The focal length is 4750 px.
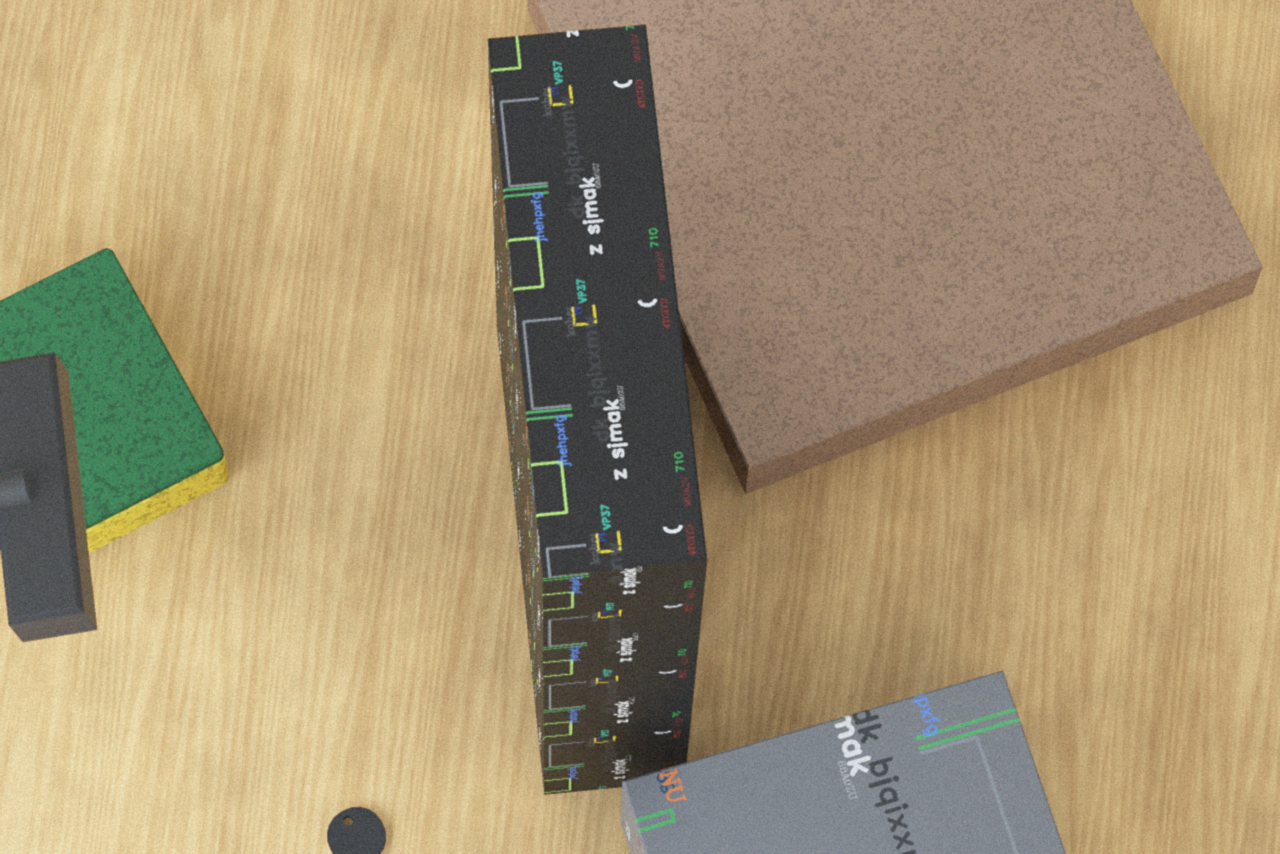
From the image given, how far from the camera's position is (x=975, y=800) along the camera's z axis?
1824mm

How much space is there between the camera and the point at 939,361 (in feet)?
6.28

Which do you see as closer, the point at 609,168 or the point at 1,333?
the point at 609,168

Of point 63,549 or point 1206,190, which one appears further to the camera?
point 1206,190

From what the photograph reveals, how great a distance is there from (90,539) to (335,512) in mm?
100

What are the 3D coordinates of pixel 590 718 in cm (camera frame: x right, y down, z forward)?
(-1.9, 11.0, 178.7)

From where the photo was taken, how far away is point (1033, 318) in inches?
75.67

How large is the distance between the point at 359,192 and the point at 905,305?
0.23m

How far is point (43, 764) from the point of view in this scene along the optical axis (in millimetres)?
1888

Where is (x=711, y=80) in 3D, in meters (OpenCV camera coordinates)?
(0.029, -0.142, 1.954)

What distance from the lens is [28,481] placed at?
1.54m

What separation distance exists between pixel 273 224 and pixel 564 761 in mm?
275

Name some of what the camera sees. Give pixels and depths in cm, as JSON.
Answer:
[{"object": "box", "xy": [595, 404], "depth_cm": 163.0}]

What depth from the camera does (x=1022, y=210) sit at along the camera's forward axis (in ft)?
6.36

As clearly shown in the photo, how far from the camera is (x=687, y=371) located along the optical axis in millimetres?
1947

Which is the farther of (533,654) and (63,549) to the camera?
(533,654)

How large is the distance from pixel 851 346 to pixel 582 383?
0.30m

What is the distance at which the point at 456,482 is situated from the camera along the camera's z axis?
1.93m
